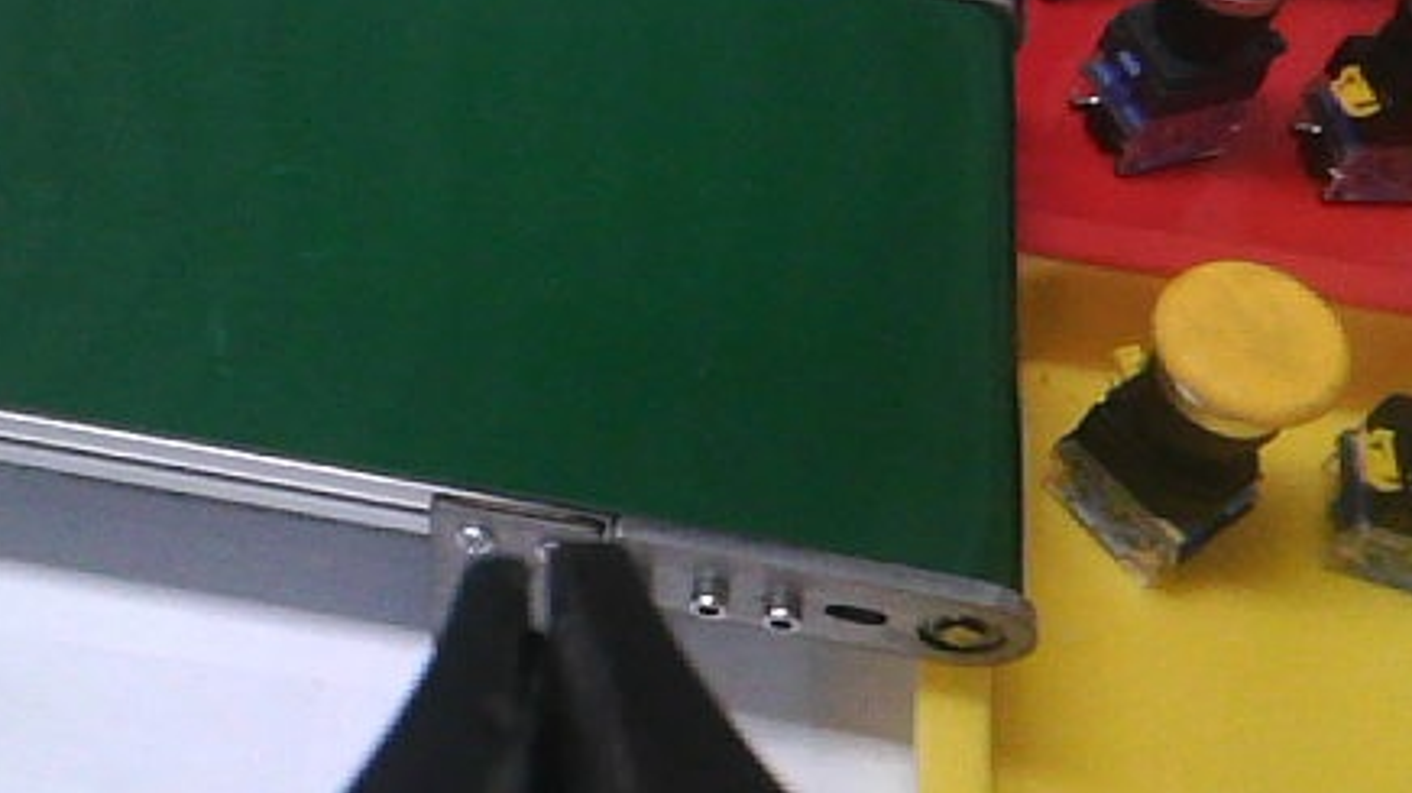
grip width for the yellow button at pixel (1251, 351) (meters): 0.037
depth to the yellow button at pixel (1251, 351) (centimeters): 31.3
